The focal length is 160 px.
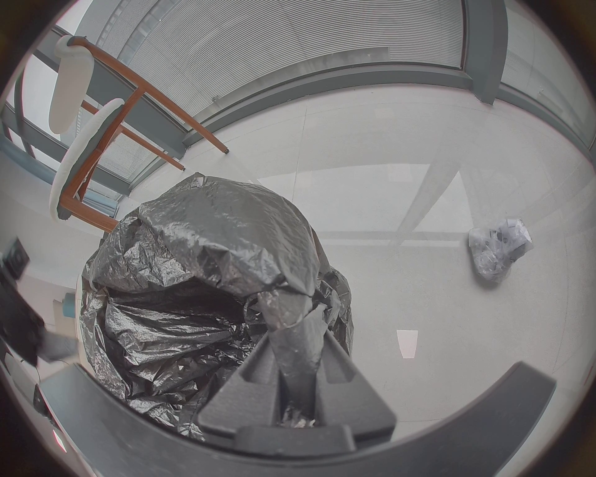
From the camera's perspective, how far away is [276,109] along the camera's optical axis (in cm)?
51.2

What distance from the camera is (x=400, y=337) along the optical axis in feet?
0.701

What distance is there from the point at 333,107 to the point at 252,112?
37.7 centimetres

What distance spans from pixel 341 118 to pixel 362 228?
0.332 meters

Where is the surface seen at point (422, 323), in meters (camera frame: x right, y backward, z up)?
(0.213, -0.205, -0.141)

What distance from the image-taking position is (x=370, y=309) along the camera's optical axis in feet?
0.816

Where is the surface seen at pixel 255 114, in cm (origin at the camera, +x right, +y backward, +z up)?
(-17.4, -56.0, 53.2)

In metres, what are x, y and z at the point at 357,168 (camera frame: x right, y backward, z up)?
(0.134, -0.321, 0.159)

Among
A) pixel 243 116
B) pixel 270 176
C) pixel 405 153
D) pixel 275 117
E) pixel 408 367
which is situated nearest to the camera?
pixel 408 367

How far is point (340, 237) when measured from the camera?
30.2 cm

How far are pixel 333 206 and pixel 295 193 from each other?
0.101 m

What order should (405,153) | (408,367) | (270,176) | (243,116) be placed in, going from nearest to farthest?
(408,367), (405,153), (270,176), (243,116)

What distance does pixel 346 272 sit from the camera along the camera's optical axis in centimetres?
28.1

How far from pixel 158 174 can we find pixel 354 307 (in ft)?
4.708

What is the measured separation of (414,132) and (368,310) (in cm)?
41.6

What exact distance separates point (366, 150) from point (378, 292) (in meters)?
0.306

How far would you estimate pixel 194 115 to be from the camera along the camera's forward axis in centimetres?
65.8

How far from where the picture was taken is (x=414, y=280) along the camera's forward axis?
0.232 metres

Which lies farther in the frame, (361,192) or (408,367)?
(361,192)

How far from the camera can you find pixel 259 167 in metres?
0.442

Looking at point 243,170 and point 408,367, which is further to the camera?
point 243,170

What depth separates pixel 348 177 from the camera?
0.324 meters
